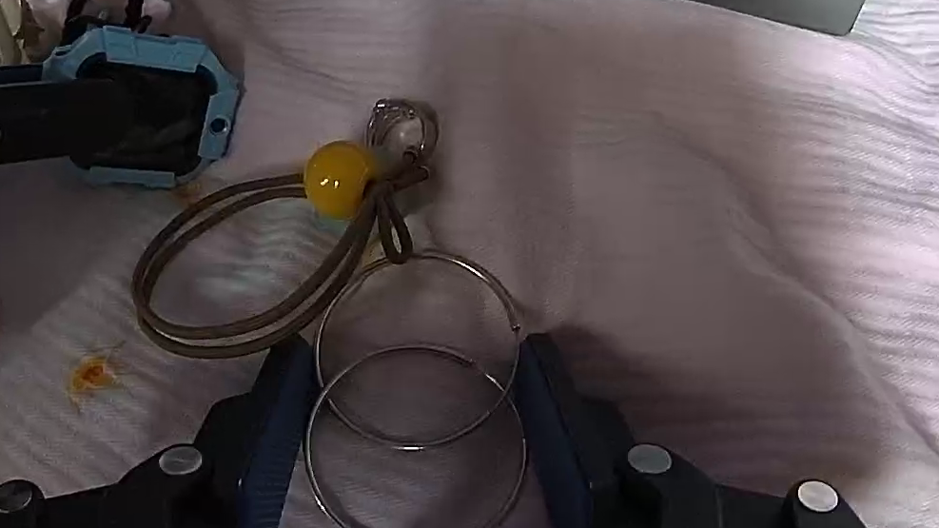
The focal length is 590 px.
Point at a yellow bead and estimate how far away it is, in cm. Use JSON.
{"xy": [340, 167], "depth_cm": 12.6}
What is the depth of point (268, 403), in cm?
9.1
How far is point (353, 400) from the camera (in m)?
0.11
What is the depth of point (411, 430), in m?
0.11
